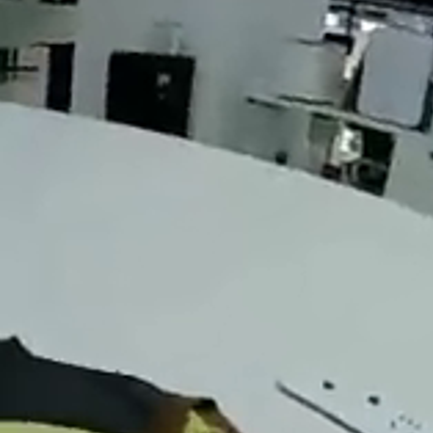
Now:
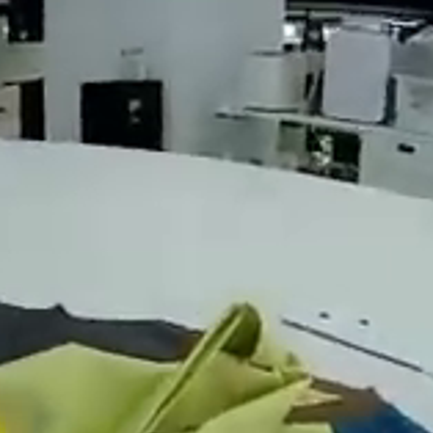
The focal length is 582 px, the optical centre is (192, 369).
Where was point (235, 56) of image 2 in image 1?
[273, 41]
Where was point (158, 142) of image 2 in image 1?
[183, 123]
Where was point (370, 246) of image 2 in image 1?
[394, 285]
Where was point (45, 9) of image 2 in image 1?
out of view
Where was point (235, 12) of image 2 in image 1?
out of view
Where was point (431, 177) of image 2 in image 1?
out of view
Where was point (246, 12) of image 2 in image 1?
out of view
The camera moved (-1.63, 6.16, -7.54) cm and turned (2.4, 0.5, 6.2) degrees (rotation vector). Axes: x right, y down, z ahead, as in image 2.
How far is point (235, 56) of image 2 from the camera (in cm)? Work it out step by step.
Match in image 1: (273, 41)
Lens distortion: too large to triangulate
Estimated depth ≈ 274.4 cm
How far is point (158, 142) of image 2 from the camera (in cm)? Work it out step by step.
Match in image 1: (183, 123)
Lens distortion: too large to triangulate
Estimated depth ≈ 256.9 cm
